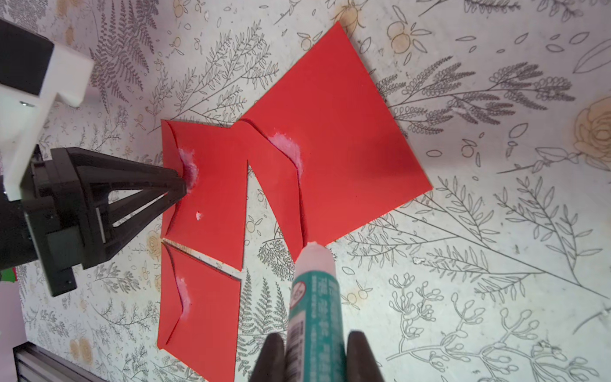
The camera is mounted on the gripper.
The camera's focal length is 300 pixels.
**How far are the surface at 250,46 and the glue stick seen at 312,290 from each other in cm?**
About 17.6 centimeters

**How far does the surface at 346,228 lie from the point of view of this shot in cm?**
About 18.2 centimeters

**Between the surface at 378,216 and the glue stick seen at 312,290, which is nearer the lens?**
The glue stick seen at 312,290

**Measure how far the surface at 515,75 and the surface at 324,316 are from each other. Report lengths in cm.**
About 13.4 centimeters

